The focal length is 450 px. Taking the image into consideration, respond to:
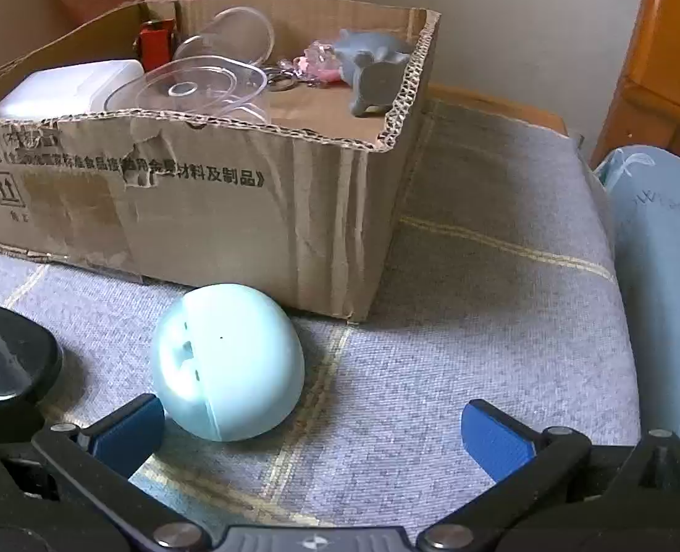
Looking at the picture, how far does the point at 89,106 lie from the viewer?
0.196 metres

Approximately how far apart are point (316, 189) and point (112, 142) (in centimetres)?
7.1

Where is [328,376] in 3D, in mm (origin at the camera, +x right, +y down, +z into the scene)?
(-4, 36, 162)

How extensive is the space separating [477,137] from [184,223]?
0.221 meters

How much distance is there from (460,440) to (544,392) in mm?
42

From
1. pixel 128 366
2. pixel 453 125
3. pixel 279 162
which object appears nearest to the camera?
pixel 279 162

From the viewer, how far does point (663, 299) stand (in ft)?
1.162

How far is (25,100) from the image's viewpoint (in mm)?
205

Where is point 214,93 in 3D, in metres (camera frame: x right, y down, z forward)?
(-0.058, -0.087, 0.200)

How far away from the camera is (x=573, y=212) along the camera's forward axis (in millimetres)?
247

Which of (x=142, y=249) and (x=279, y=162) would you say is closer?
(x=279, y=162)

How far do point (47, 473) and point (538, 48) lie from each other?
34.69 inches

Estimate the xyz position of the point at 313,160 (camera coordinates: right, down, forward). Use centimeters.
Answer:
(-0.7, -3.2, 12.6)

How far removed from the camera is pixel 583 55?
0.677m

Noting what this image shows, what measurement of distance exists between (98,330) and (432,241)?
15.5 cm

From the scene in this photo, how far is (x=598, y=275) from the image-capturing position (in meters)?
0.209

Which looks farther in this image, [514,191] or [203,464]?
[514,191]

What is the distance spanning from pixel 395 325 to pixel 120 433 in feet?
0.370

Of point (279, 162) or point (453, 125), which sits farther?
point (453, 125)

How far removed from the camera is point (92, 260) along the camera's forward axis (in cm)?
18.3

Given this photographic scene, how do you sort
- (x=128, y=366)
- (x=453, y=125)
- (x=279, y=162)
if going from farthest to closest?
(x=453, y=125)
(x=128, y=366)
(x=279, y=162)

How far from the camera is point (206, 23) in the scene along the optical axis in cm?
33.2

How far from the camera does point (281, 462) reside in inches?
5.43
